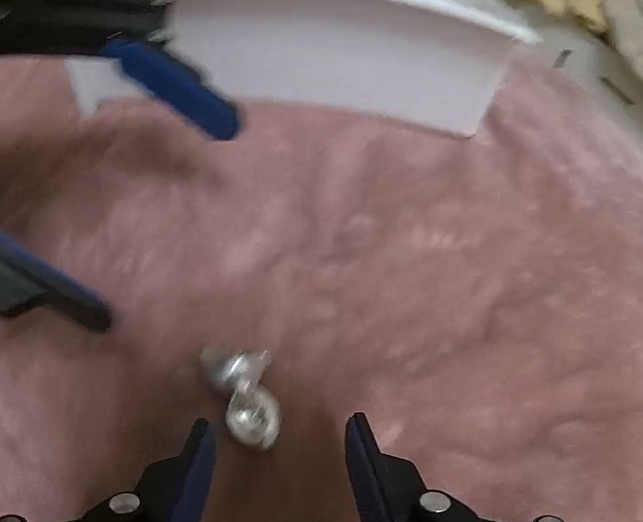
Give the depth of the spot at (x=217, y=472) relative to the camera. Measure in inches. 4.6 in
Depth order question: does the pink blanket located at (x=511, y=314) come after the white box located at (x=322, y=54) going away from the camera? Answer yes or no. No
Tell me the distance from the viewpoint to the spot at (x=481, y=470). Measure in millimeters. 129 mm
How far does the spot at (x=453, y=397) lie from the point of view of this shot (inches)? 5.9 in
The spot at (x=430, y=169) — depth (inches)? 9.2 in
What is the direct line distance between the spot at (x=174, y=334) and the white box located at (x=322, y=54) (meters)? 0.183 m
